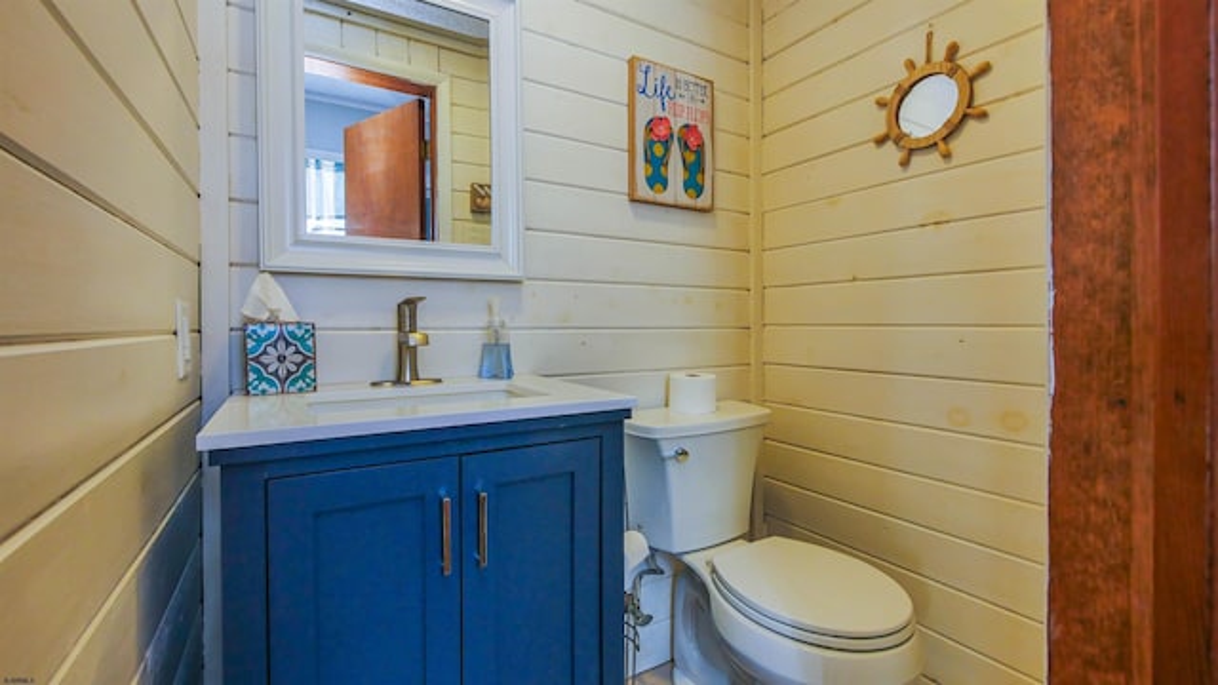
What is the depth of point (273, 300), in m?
1.153
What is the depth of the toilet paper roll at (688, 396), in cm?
160.6
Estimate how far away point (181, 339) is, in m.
0.966
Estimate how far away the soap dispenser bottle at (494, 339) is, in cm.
141.1
